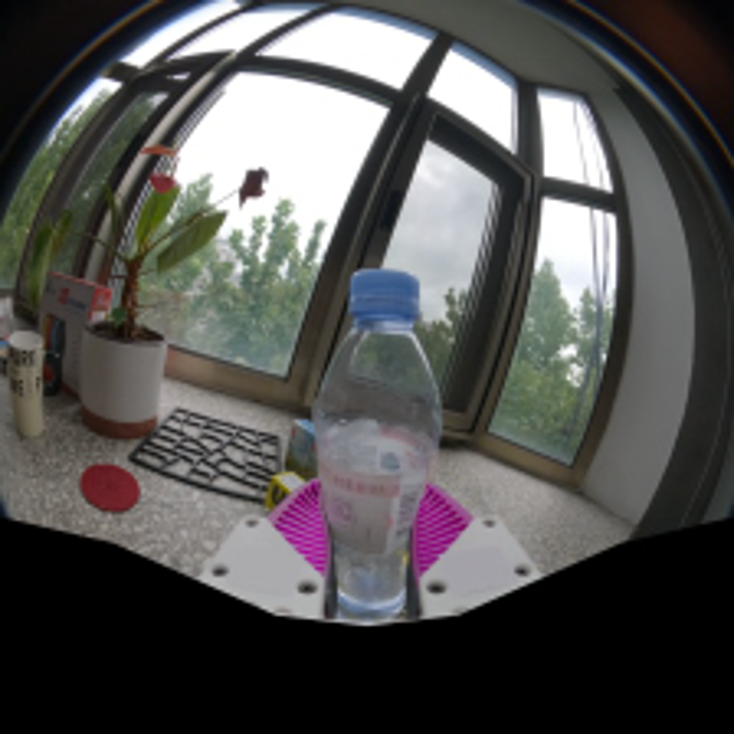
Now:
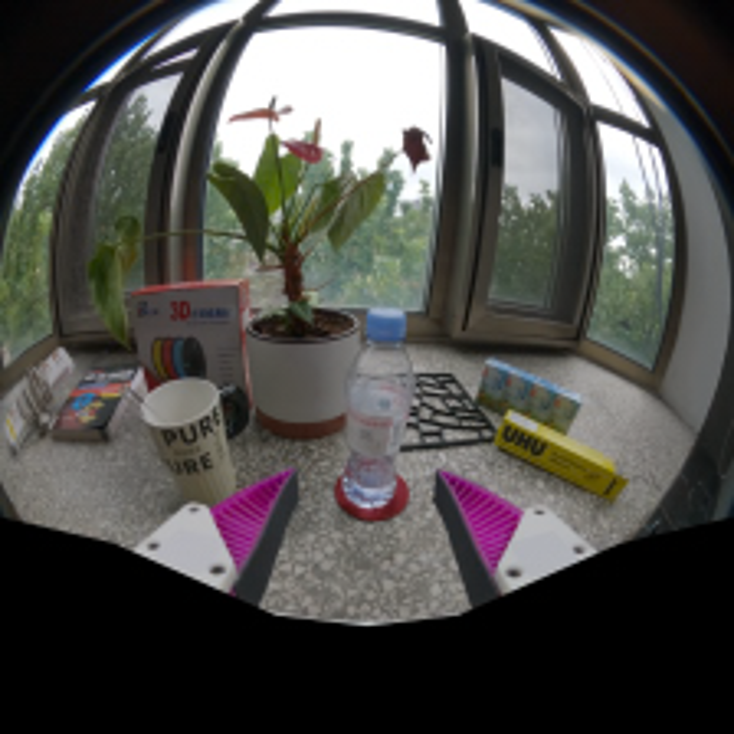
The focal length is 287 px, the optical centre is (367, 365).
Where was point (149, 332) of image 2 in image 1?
[45, 307]
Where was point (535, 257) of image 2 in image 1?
[427, 337]
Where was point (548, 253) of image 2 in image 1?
[445, 336]
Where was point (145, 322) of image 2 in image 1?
[46, 298]
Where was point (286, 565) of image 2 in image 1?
[30, 488]
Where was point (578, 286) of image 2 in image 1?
[477, 373]
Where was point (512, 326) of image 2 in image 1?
hidden
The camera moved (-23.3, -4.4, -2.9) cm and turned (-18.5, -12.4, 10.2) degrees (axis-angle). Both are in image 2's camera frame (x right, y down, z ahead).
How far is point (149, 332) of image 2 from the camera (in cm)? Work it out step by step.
Match in image 1: (45, 307)
Lens distortion: too large to triangulate
Estimated depth ≈ 36.1 cm
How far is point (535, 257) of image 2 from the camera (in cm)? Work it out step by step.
Match in image 1: (427, 337)
Lens distortion: too large to triangulate
Estimated depth ≈ 77.8 cm
